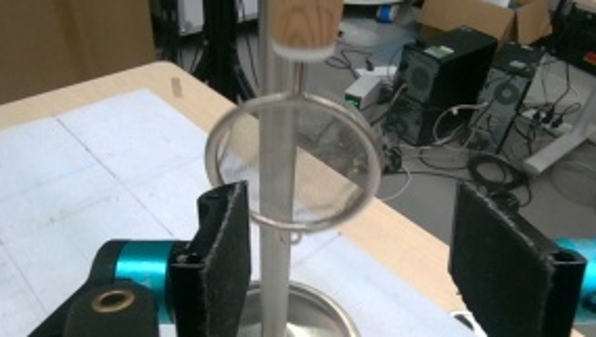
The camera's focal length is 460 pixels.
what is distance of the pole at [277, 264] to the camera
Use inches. 11.0 inches
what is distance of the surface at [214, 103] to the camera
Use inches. 27.2 inches
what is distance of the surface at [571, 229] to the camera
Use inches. 56.4 inches
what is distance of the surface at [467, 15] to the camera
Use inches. 94.2 inches
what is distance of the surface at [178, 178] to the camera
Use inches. 20.5 inches
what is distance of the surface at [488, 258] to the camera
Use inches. 3.4 inches
